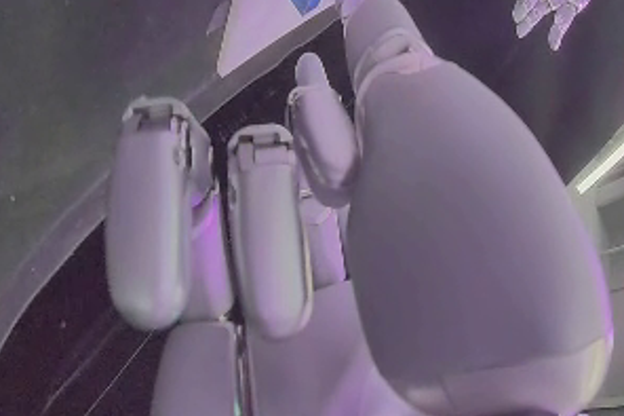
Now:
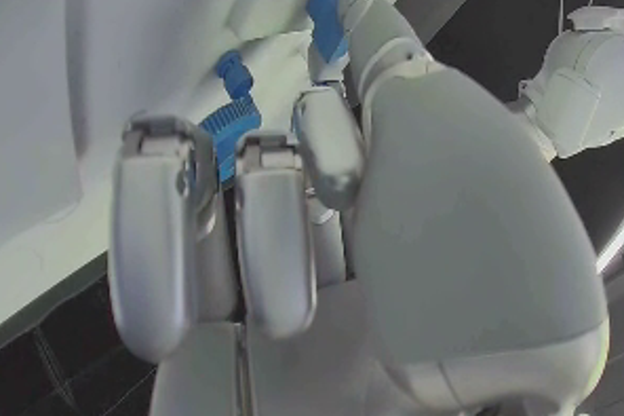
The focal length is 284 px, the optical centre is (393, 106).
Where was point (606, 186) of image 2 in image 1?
out of view
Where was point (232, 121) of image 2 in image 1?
out of view
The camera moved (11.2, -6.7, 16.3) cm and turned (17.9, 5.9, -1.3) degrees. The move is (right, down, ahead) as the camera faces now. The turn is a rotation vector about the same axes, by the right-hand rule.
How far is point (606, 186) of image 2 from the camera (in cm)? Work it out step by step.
In image 1: out of view, so can't triangulate
Estimated depth ≈ 101.0 cm
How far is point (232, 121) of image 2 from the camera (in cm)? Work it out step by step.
In image 1: out of view, so can't triangulate
Estimated depth ≈ 15.1 cm
